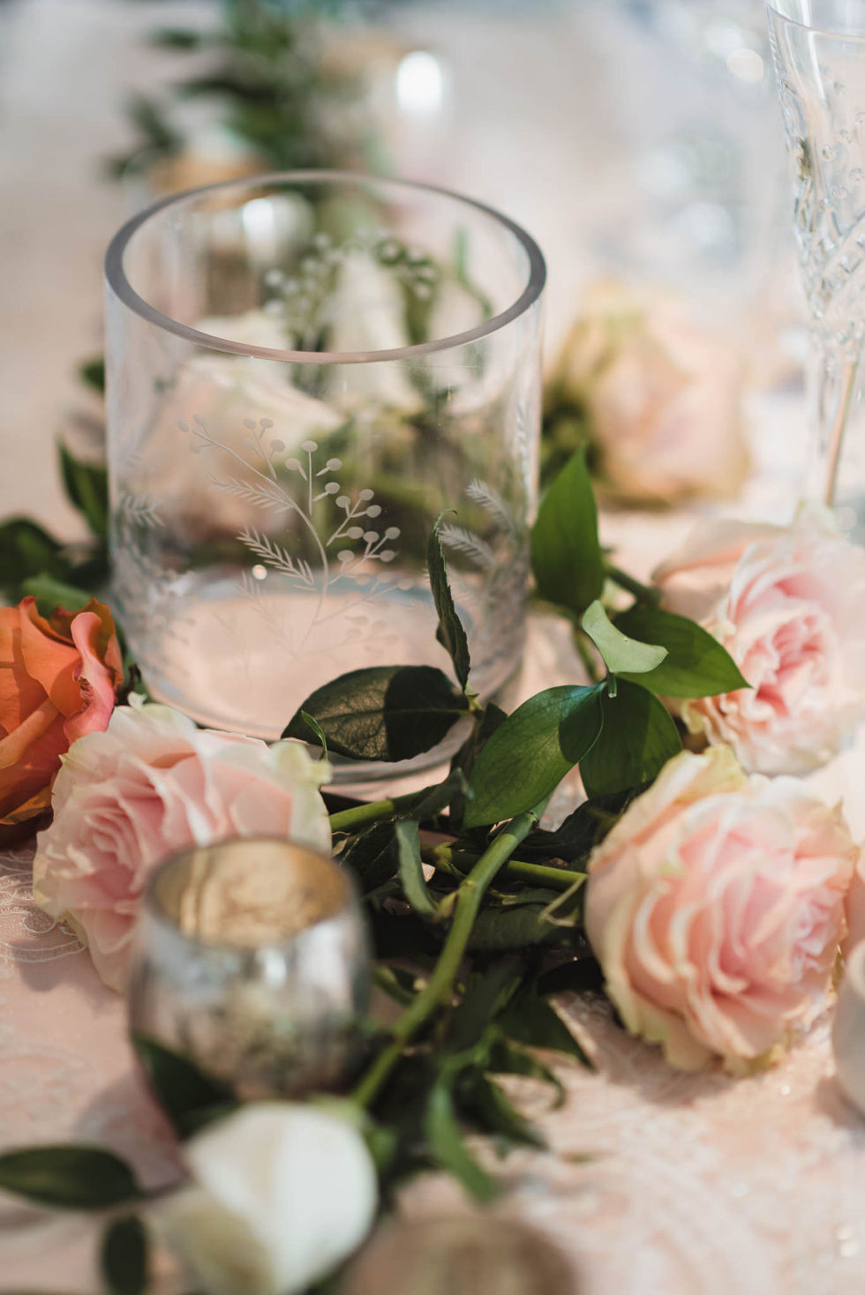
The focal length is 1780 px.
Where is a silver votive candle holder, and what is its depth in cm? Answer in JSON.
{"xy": [254, 966], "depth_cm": 38.4}
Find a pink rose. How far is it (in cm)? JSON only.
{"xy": [718, 908], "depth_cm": 43.3}
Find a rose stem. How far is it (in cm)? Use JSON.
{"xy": [448, 952], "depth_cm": 43.5}
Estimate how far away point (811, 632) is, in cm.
54.6
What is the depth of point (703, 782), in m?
0.45
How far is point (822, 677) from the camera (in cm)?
54.7
